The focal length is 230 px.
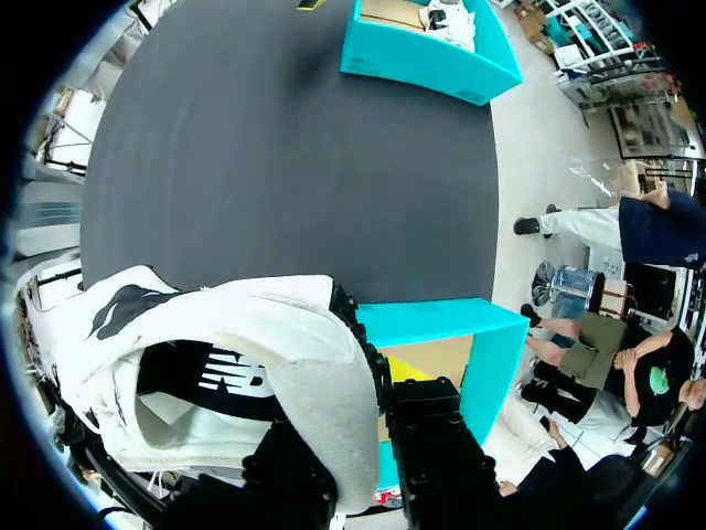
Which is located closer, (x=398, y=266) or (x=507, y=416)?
(x=398, y=266)

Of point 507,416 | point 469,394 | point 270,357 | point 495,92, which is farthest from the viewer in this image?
point 507,416

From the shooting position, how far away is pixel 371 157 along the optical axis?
33.9 cm

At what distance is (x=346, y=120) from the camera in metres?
0.319

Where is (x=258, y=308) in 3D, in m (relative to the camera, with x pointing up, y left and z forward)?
(-0.013, 0.039, 0.074)

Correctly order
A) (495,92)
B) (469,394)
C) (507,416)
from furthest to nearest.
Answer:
(507,416)
(469,394)
(495,92)

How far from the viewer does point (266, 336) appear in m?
0.068

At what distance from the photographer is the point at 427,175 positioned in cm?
36.5

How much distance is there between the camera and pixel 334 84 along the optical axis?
0.984ft

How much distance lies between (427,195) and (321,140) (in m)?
0.197

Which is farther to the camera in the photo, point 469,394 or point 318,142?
point 469,394

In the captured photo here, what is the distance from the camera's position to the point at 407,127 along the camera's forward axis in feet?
1.123

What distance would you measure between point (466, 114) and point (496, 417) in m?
0.604

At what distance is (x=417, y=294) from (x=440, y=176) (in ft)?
0.699

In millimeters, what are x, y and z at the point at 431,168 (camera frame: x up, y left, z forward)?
(179, -106, 365)

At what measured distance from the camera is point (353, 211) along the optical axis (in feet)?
1.144

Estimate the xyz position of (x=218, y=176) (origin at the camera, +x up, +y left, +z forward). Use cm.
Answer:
(15.2, 24.0, 28.8)

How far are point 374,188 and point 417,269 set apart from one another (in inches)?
6.05

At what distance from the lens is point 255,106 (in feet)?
0.912

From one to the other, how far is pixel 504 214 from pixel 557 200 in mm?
778

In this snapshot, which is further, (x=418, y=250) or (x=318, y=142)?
(x=418, y=250)

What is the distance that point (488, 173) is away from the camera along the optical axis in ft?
1.289

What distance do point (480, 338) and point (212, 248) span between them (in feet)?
1.694
